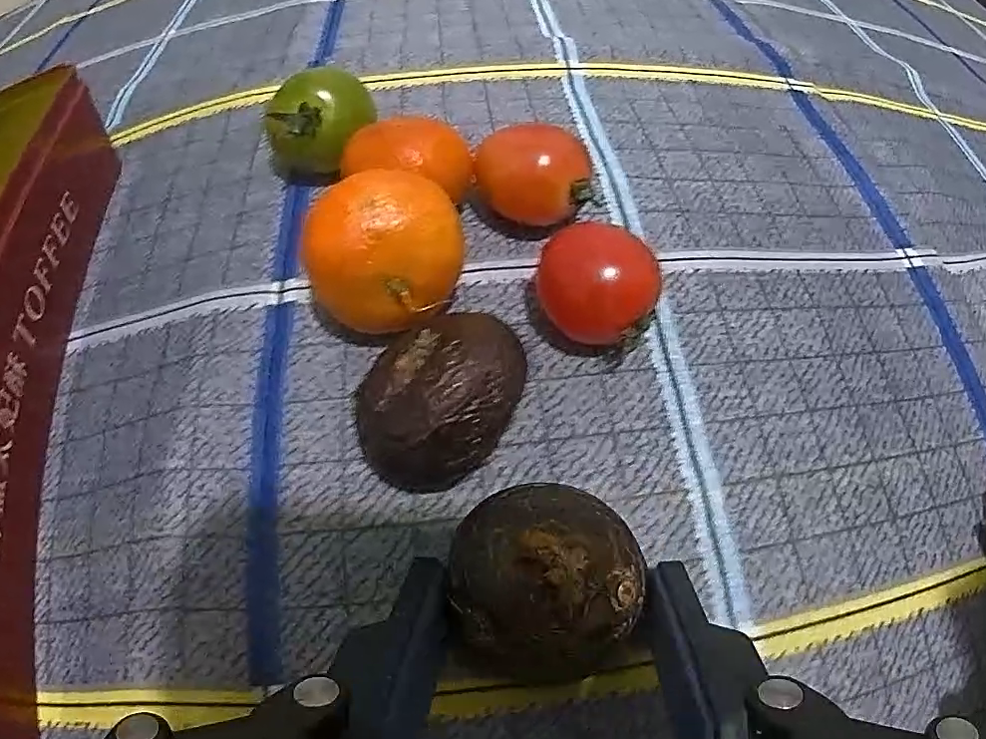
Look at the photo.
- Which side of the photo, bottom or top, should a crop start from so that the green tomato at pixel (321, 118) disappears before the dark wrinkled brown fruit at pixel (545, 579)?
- Top
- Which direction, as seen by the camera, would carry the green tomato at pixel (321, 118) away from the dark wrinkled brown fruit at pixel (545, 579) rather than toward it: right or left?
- Left
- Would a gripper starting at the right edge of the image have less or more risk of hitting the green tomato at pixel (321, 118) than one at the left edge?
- Less
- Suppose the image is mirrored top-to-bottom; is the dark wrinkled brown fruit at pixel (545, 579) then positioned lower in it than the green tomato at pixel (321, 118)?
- No
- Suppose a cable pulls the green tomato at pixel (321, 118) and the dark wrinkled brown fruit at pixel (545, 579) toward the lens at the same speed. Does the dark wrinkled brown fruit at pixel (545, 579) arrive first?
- Yes
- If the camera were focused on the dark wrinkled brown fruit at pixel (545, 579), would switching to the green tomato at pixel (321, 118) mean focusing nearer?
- No
